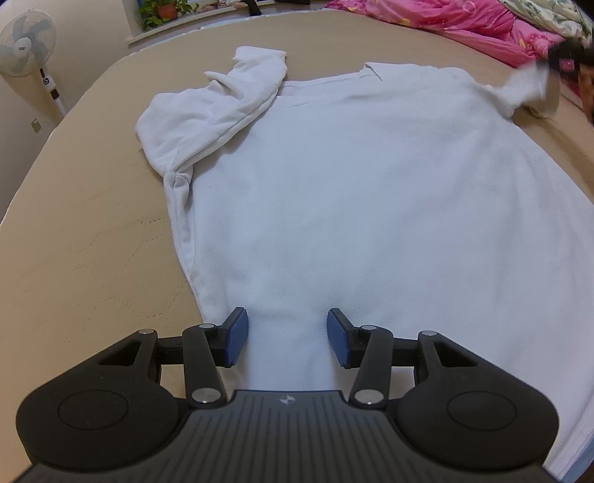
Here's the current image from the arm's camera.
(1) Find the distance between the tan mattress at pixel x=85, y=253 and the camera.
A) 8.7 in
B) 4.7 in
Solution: A) 8.7 in
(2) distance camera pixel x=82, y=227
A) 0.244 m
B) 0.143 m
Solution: A) 0.244 m
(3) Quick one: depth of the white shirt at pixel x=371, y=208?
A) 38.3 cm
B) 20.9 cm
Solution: B) 20.9 cm
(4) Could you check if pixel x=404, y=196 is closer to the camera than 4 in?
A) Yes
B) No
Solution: B) No
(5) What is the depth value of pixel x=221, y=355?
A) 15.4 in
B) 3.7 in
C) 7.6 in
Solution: B) 3.7 in
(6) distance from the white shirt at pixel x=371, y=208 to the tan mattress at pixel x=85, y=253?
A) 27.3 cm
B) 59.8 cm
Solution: A) 27.3 cm
